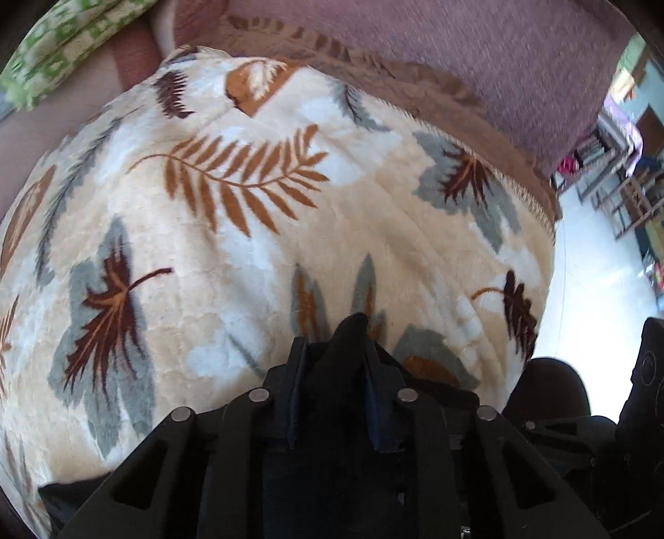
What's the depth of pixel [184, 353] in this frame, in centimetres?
13.0cm
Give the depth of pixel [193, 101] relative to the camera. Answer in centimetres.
24.4cm
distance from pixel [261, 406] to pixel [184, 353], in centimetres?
8.9cm
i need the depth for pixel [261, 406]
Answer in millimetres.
69mm
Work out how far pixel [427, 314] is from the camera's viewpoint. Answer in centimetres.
15.7cm
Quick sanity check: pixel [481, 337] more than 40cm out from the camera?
no
